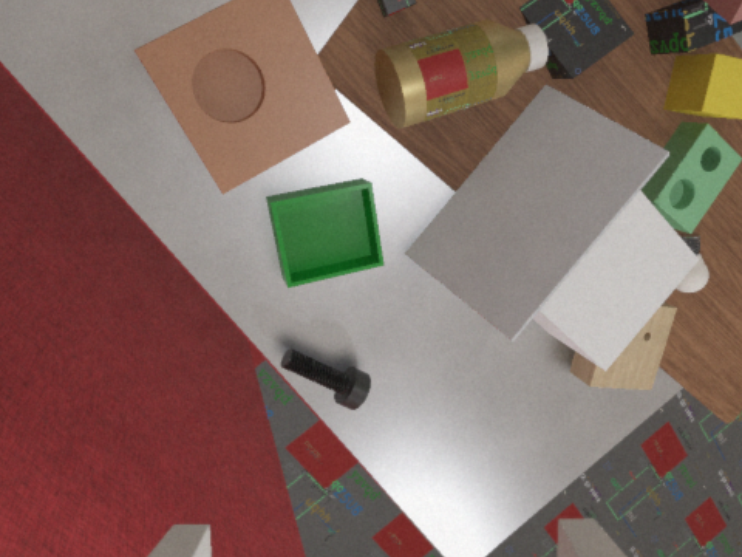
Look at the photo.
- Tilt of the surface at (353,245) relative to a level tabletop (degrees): 0°
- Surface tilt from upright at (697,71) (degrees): 0°
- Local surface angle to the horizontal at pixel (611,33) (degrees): 25°
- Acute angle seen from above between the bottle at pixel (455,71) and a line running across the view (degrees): 16°
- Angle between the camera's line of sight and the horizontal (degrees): 66°
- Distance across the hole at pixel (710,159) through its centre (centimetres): 2 cm
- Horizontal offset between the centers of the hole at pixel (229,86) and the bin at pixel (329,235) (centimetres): 12 cm
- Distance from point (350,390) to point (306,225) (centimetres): 13 cm
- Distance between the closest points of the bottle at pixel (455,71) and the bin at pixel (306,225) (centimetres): 4 cm
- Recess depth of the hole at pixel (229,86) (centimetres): 2 cm
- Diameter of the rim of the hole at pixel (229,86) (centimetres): 4 cm
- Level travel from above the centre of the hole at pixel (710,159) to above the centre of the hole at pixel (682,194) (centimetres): 4 cm
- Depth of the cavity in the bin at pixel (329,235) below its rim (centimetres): 2 cm
